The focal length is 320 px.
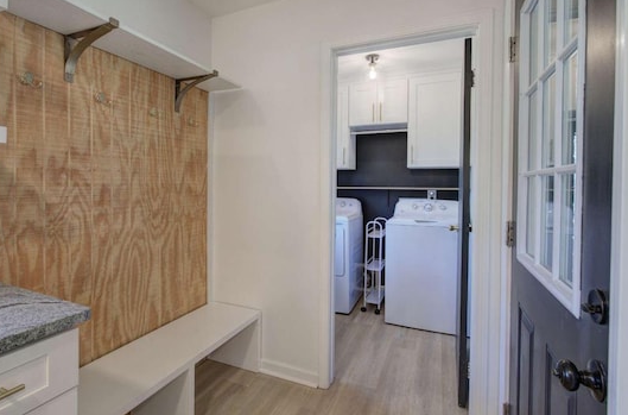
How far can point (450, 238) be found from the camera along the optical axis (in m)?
2.76

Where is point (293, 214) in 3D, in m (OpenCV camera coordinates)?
(-0.13, 0.04, 1.99)

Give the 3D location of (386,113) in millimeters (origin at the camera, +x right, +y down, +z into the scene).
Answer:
(706, -935, 3209)

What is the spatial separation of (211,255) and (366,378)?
4.18ft

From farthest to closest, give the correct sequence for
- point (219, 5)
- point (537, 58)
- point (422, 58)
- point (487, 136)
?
point (422, 58) > point (219, 5) > point (487, 136) > point (537, 58)

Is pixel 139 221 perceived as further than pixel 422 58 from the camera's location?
No

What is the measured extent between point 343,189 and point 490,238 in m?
2.24

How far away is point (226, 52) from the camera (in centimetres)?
210

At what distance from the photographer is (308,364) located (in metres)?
2.02

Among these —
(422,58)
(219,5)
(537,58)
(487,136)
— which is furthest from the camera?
(422,58)

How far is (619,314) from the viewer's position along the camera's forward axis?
0.57 m

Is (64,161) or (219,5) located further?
(219,5)

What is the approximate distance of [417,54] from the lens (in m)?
2.74

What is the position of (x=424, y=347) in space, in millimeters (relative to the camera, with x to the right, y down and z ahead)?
(822, 1049, 2568)

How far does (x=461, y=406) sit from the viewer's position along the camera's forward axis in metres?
1.88

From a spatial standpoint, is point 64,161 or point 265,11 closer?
point 64,161

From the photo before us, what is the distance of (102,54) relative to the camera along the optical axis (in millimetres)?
1420

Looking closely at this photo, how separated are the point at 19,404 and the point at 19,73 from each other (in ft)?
3.74

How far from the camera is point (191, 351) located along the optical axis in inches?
62.8

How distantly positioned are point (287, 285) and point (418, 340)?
1298 millimetres

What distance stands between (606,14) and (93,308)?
195cm

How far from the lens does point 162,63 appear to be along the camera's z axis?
1578 mm

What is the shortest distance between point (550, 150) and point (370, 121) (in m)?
2.35
